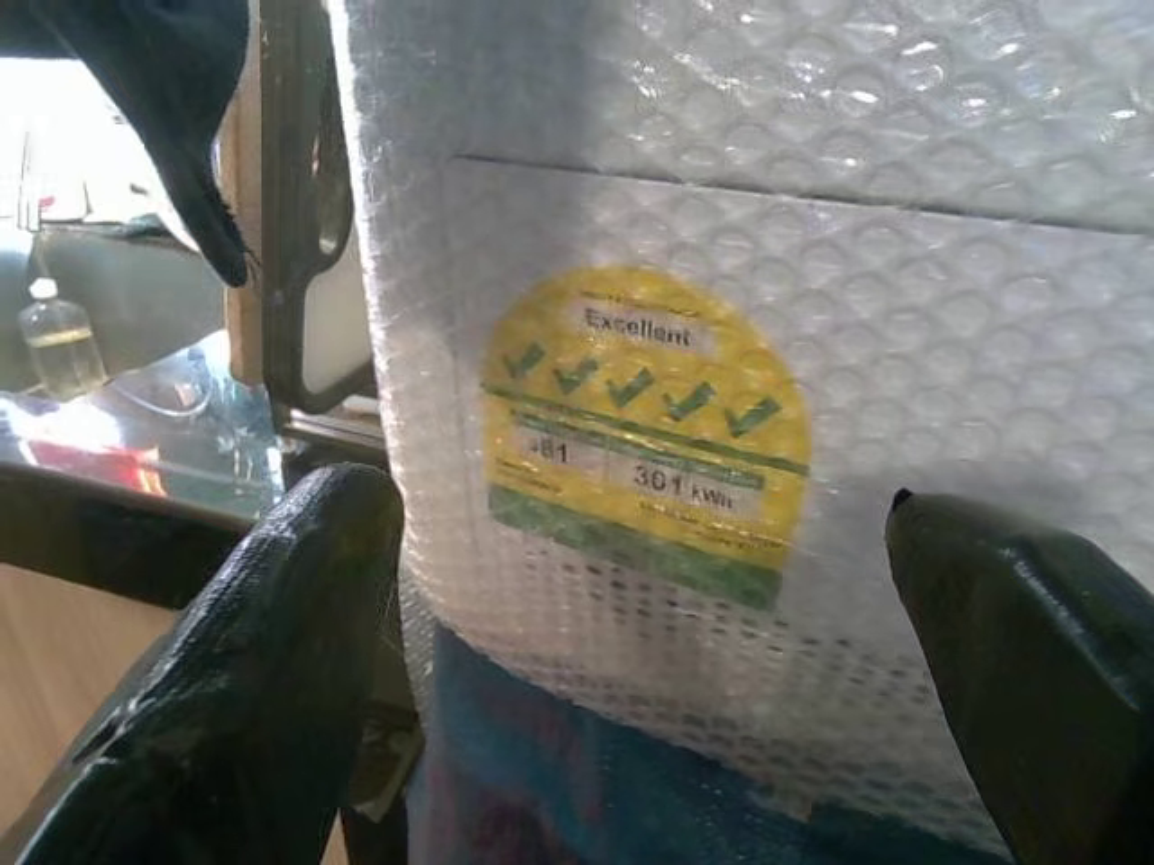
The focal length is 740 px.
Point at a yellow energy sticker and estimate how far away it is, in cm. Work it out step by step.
Location: (641, 424)
Edges: (486, 365), (808, 472)
Apparent size = √((808 − 486)² + (472 − 365)²) = 339 px
Real size ≈ 8.0 cm
Distance from the camera = focal length × real size / apparent size = 740 × 8.0 / 339 = 17.5 cm
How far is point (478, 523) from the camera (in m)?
0.22
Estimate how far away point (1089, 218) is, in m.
0.12
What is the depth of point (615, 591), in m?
0.20
